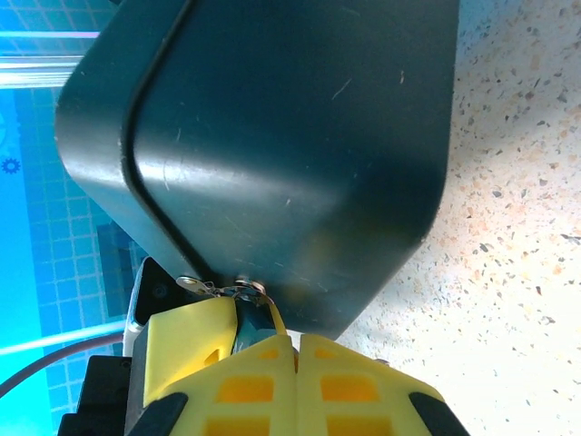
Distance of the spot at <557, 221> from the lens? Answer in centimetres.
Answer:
13 cm
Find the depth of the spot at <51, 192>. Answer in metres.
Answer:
0.66 m
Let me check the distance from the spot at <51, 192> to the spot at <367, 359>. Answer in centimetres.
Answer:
75 cm
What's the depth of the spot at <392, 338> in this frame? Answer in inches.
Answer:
10 in
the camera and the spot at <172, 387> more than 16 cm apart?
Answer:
nope
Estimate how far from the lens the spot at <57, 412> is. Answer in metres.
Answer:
0.61 m
